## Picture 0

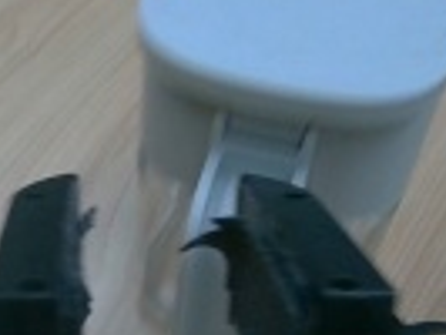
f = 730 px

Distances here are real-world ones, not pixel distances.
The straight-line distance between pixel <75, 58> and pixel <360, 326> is 293 millimetres.
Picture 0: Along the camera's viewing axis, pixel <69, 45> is 359 millimetres out.
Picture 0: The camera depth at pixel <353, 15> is 182 millimetres.
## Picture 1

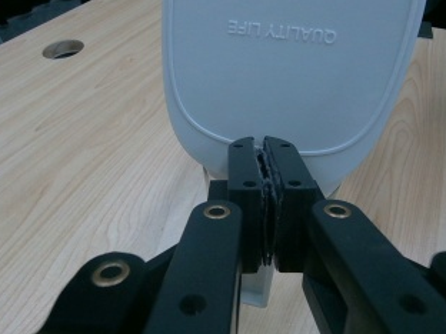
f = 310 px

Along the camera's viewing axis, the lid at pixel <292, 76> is 104 millimetres out.
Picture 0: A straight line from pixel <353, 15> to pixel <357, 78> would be 24 millimetres long.
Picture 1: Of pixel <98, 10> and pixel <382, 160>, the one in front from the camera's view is pixel <382, 160>.
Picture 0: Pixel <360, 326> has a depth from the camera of 81 millimetres.
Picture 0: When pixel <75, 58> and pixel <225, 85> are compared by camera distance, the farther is pixel <75, 58>.
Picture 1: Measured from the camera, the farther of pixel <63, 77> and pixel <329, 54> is pixel <63, 77>.
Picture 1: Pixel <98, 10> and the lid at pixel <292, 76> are 480 millimetres apart.
